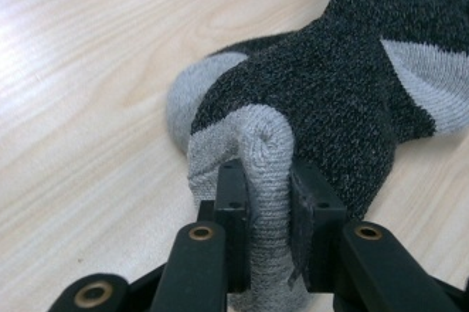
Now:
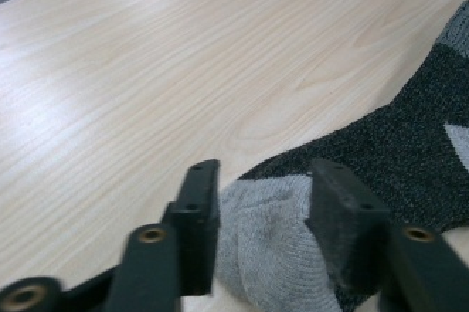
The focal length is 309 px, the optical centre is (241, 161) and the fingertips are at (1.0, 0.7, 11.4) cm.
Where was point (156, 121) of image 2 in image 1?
[121, 4]
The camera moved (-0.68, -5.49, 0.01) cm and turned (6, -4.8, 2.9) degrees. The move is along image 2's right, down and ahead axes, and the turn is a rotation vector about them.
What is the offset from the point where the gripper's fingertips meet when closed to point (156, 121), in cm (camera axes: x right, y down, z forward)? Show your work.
Match in image 1: (121, 4)
Lens distortion: small
Without the rotation = (121, 4) rotated by (-6, 4.8, -2.9) degrees = (148, 52)
Disparity in y = 52 - 121 = -69 px
Pixels from centre = 52 - 161 = -109 px
Depth = (focal length · move down - pixels from centre · move ahead) / disparity = (309 · (-5.49) - (-109) · 0.01) / (-69) = (-1696.41 - (-1.09)) / (-69) = -1695.32 / (-69) = 24.6 cm
Right of the camera = (x - centre x) · depth / focal length = (156 - 241) · 24.6 / 309 = -6.8 cm
Down from the camera = (y - centre y) · depth / focal length = (121 - 161) · 24.6 / 309 = -3.2 cm
Offset = (right, down, depth) - fingertips = (-6.8, -3.2, 24.6) - (1.0, 0.7, 11.4) = (-7.8, -3.9, 13.2) cm
Would the fingertips close on that exact spot? no
